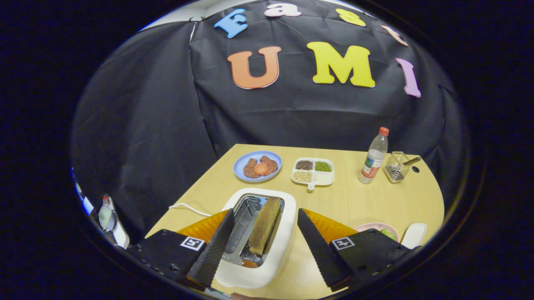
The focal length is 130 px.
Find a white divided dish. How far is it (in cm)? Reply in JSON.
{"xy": [321, 177], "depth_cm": 43.3}
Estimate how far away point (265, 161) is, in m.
0.547
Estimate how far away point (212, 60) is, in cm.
58.5
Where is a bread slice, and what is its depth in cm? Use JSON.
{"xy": [264, 231], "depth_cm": 11.7}
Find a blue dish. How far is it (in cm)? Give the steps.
Pixel: (256, 154)
Opposite edges: (233, 166), (281, 166)
Size in the image = 281 - 233 = 48 px
Actual size: about 20.2 cm
Distance = focal length * actual size / size in the image = 130 * 20.2 / 48 = 54.7 cm
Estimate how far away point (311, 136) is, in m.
0.745
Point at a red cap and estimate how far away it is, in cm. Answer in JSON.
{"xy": [382, 131], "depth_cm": 29.5}
